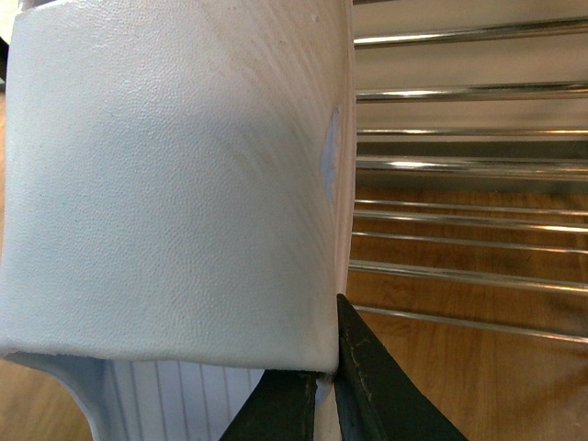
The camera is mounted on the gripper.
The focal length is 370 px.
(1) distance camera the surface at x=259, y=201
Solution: 2.6 inches
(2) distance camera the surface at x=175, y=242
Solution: 2.5 inches
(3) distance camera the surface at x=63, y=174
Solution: 2.6 inches
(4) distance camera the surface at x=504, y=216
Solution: 23.6 inches
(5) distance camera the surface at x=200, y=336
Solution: 2.4 inches
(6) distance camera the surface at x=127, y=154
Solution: 2.5 inches
